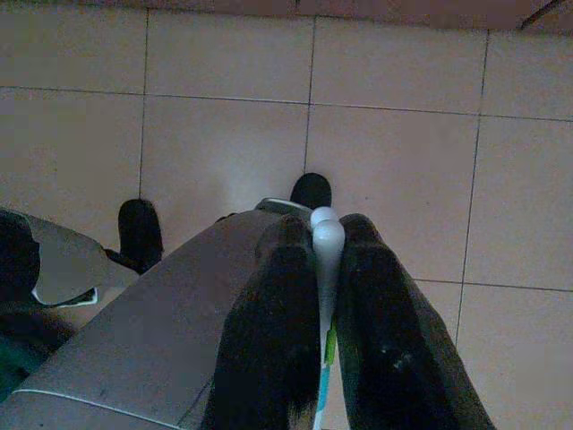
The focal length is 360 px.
The floor tiles @ (395, 160) lies at a distance from point (55, 81) of about sixty-two centimetres.
From the lens, point (410, 56) is about sixty-two centimetres away.
Along the camera's viewing axis, the floor tiles @ (395, 160) is sixty-four centimetres out.
